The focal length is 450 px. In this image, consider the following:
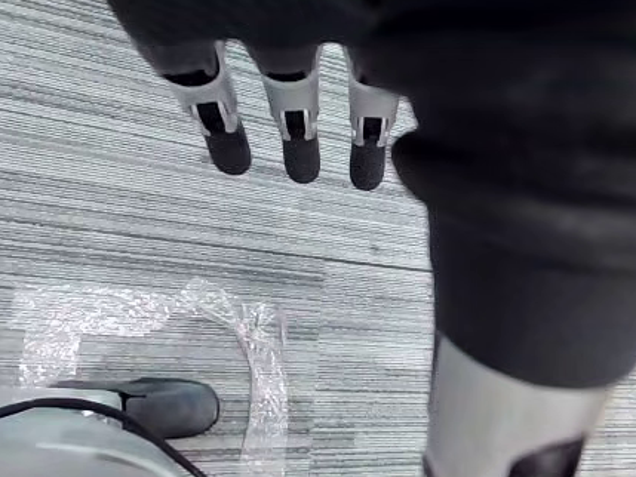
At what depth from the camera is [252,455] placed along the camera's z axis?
563mm

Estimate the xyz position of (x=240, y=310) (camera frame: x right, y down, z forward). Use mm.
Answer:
(-99, 93, 584)

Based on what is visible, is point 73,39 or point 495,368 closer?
point 495,368

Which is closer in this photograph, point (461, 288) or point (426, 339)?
point (461, 288)

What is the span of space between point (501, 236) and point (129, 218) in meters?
0.58

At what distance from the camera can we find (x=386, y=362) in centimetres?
62.2

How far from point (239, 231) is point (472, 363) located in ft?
1.81

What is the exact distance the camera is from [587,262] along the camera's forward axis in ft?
0.15

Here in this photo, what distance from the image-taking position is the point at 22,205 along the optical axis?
547 millimetres

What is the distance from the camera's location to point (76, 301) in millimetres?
543

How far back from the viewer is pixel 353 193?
0.64 meters

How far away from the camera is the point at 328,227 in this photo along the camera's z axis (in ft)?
2.06

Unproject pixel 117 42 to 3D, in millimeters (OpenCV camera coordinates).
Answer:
(-250, -246, 595)

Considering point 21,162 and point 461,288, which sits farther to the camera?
point 21,162

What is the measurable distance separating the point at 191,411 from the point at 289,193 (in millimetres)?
296

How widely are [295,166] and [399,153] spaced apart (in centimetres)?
13.4

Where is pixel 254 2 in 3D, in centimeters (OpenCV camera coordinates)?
(-0.9, -3.5, 6.8)

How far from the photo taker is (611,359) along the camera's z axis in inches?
2.16

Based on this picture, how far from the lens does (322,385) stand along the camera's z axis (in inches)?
23.44

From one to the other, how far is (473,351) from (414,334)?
0.60 meters

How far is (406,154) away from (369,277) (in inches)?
22.79
